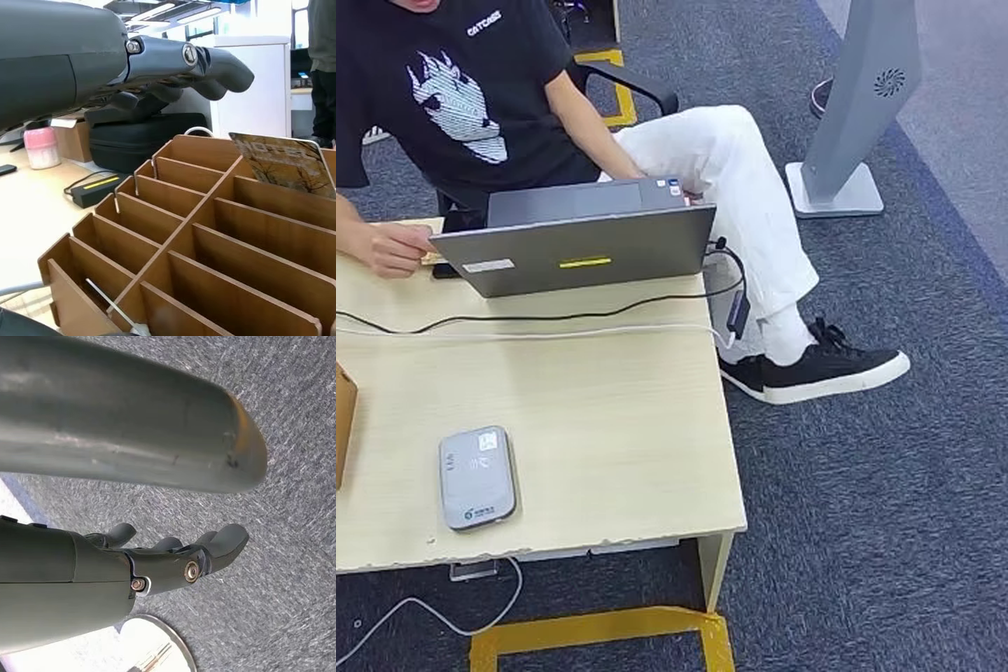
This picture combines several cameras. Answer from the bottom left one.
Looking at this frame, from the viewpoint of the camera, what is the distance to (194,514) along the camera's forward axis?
746mm

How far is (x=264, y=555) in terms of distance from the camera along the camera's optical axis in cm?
66.2

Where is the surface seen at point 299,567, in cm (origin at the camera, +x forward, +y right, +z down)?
(62.3, 27.1, 13.1)

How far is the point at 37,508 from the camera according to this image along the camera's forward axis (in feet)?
3.896

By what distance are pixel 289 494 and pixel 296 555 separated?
0.129 metres

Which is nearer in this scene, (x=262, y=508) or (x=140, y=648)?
(x=262, y=508)

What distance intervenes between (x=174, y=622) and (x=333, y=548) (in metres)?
0.508

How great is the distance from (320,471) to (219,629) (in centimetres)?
48.2

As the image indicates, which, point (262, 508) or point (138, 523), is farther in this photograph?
point (138, 523)

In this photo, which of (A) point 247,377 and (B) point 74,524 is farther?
(B) point 74,524

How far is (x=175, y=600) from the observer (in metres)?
0.865

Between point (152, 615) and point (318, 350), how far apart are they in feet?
2.637

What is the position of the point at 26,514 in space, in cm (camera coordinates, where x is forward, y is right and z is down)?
(127.2, -60.6, 4.4)

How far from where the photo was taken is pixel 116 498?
35.50 inches

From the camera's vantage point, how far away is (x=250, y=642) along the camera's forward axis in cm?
74.6

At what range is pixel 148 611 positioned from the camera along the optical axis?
0.946m

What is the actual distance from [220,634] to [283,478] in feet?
1.483

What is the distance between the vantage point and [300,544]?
0.610 metres

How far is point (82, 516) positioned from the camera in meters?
1.030

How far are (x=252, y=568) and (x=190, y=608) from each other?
24.7 centimetres

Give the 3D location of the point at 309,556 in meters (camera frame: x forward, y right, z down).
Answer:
(0.606, 0.282, 0.106)
